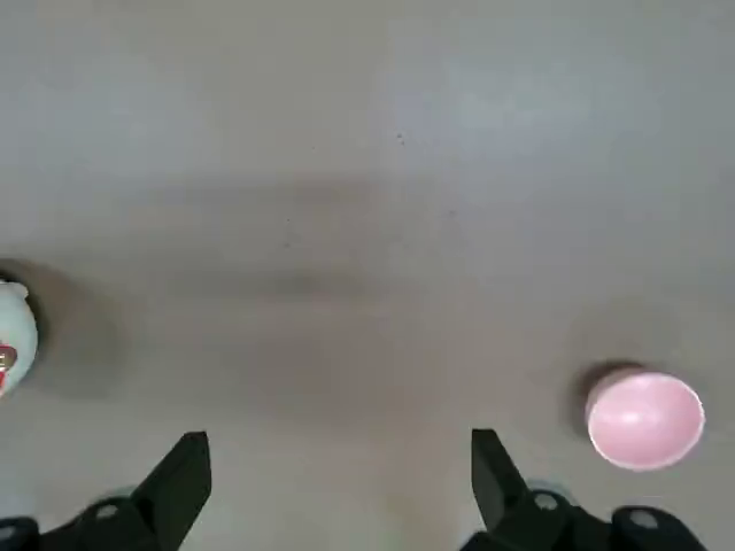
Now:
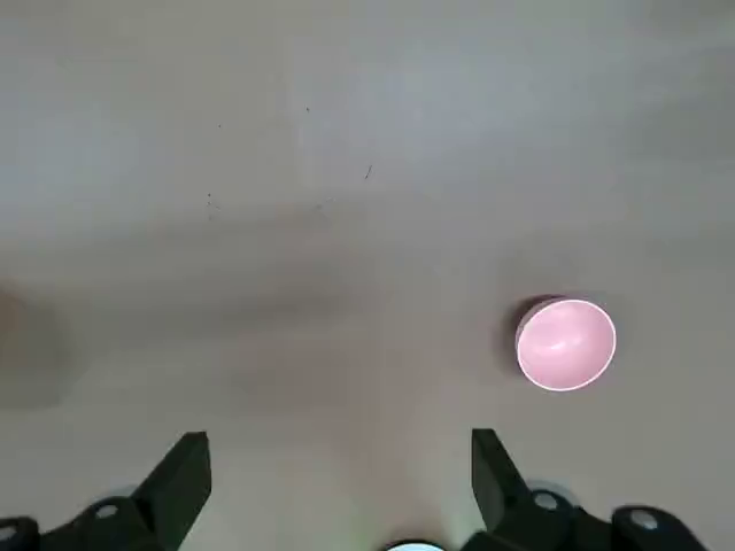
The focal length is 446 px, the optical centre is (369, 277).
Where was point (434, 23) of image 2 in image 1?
[554, 60]
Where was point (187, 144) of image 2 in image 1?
[273, 157]
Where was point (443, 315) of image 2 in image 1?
[512, 366]
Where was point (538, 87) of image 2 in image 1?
[659, 141]
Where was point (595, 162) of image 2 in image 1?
[711, 229]
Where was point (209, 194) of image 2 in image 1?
[288, 211]
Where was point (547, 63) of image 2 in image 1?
[674, 116]
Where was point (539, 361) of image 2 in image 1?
[609, 431]
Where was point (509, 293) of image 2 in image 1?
[588, 354]
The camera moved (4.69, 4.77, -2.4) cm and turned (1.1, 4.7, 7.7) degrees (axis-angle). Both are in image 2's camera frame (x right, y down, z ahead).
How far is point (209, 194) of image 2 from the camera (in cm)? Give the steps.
Match in image 1: (288, 211)
Lens distortion: small
Corrected for the turn = (288, 211) rotated by (-1.1, -4.7, -7.7) degrees = (242, 233)
Shift in y = 233 - 194 = 39 px
Pixels from centre = 233 - 277 = -44 px
Depth = (focal length * move down - pixels from centre * move ahead) / shift = (446 * 4.77 - (-44) * (-2.4)) / 39 = (2127.42 - 105.6) / 39 = 2021.82 / 39 = 51.8 cm
